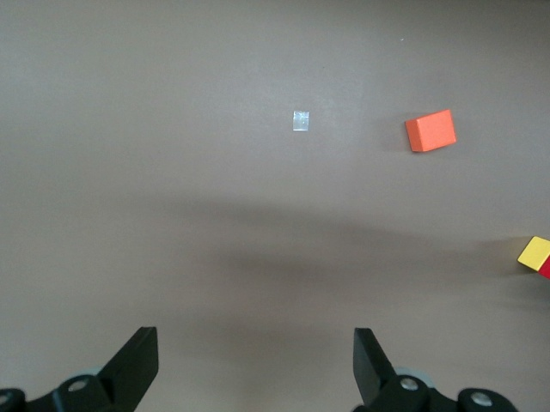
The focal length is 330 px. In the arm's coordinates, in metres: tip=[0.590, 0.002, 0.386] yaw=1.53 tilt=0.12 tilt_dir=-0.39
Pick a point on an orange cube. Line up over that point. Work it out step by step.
Orange cube: pixel (430, 132)
Where the gripper would land: (281, 198)
Offset right in the image ≈ 0.219 m
Offset up in the image ≈ 0.103 m
Image right, in the arm's axes = (cos(yaw), sin(yaw)) = (cos(1.53), sin(1.53)) = (0.041, 0.999)
Image up, in the arm's axes = (-sin(yaw), cos(yaw)) = (-0.999, 0.041)
Move = offset right * image right + offset up * image up = 0.219 * (0.041, 0.999) + 0.103 * (-0.999, 0.041) = (-0.094, 0.223) m
Target = tip + move = (0.590, 0.002) + (-0.094, 0.223) = (0.496, 0.225) m
Distance to move = sqrt((-0.094)^2 + 0.223^2) = 0.242 m
Lined up before moving (within 0.02 m)? 0.242 >= 0.02, so no
